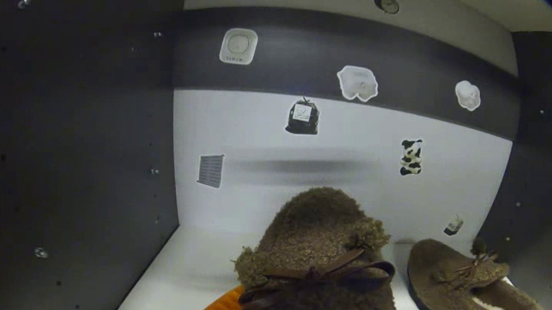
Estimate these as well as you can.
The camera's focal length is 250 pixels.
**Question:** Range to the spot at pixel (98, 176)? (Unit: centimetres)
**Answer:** 13.7 centimetres

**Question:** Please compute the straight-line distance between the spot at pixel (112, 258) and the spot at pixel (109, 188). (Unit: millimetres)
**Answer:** 67 millimetres

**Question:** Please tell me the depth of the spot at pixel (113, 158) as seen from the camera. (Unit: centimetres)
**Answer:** 15.5 centimetres

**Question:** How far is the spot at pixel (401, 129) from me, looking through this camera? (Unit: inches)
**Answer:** 10.1 inches

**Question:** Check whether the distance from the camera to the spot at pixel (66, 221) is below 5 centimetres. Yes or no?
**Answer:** No

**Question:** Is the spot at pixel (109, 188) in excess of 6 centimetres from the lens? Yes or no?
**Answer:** Yes

